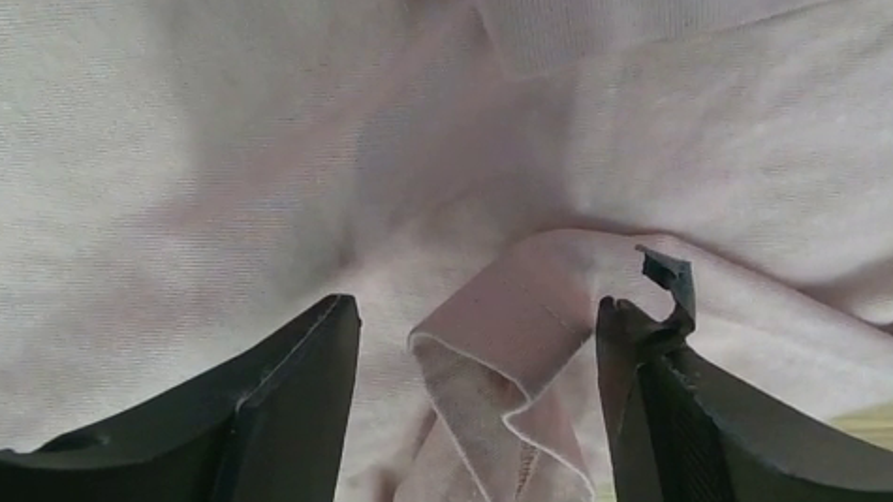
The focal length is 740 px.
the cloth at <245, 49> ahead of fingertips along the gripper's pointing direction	0.025 m.
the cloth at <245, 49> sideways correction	0.040 m left.
